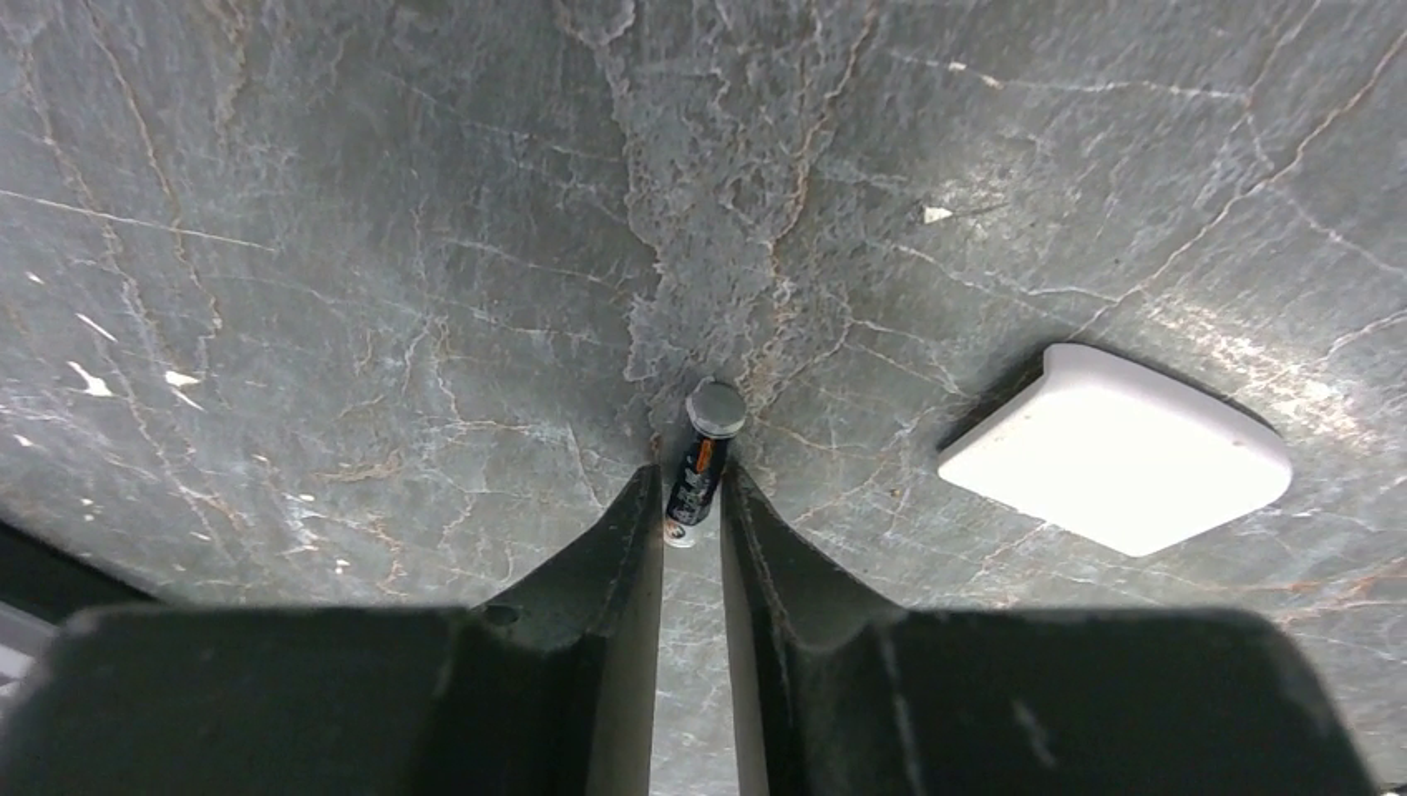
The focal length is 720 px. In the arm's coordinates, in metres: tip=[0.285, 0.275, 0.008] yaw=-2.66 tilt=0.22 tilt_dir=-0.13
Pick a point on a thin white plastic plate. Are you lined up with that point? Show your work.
Thin white plastic plate: at (1115, 455)
Spot straight below the gripper: (692, 480)
Gap right in the picture ≈ 0.074 m
Gap up in the picture ≈ 0.025 m
Picture right, in the arm's axes = (cos(yaw), sin(yaw)) = (cos(-2.66), sin(-2.66)) = (-0.886, -0.463)
Picture up, in the arm's axes = (-sin(yaw), cos(yaw)) = (0.463, -0.886)
Move = gap right × picture right + gap up × picture up = 0.074 × (-0.886, -0.463) + 0.025 × (0.463, -0.886) = (-0.054, -0.056) m
New position = tip + move = (0.285, 0.275) + (-0.054, -0.056) = (0.231, 0.219) m
Length of the move = √((-0.054)² + (-0.056)²) = 0.078 m
Lined up (within 0.02 m)? 0.078 ≥ 0.02, so no
